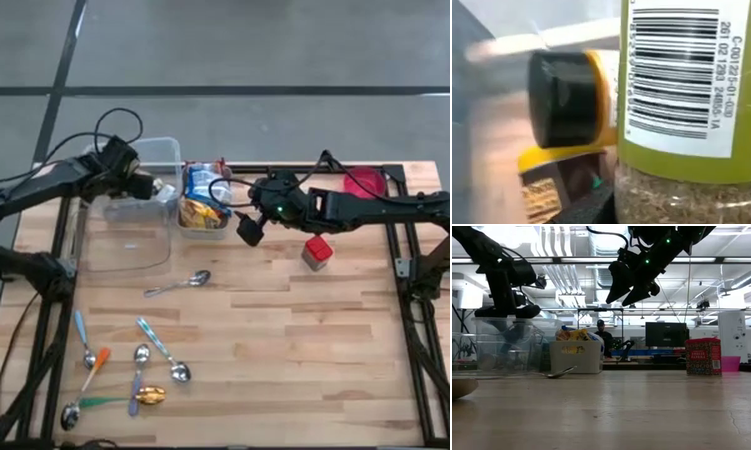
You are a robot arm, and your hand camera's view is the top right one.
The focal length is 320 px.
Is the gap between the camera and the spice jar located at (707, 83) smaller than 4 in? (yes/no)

yes

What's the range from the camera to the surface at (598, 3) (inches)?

9.8

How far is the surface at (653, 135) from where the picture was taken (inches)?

2.8

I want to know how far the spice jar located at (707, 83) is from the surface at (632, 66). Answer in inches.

0.7

